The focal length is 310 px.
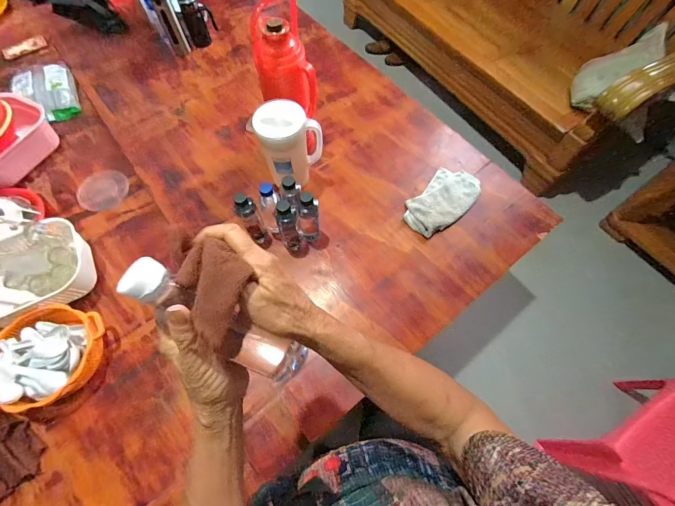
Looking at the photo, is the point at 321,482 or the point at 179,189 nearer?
the point at 321,482

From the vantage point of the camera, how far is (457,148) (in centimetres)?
97.7

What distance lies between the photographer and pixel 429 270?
817 millimetres

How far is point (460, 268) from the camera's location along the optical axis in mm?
817

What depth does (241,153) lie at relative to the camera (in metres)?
0.968

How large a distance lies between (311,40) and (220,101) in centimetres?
45.7

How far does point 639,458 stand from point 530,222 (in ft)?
3.593

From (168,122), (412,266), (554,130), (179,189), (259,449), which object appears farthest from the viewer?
(554,130)

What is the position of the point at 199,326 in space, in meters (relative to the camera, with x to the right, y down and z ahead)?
(-0.100, 0.053, 0.226)

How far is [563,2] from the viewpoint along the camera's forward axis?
140.6 cm

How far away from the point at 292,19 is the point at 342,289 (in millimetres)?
654

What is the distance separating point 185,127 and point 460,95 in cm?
141.6

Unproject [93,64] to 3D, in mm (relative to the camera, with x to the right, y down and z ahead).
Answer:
(-928, -720, 1191)

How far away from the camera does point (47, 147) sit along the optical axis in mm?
998

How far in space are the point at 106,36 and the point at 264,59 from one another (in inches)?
41.33

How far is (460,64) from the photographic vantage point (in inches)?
65.24

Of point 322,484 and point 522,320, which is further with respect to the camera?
point 522,320

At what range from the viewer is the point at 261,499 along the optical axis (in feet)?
1.418

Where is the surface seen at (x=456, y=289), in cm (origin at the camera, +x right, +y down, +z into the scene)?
(30.2, 9.2, 79.4)

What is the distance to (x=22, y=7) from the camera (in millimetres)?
1331

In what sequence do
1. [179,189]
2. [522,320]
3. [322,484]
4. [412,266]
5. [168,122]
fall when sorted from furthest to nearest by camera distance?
[522,320]
[168,122]
[179,189]
[412,266]
[322,484]

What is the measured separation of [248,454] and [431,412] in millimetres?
539

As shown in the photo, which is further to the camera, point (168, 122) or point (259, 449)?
point (168, 122)
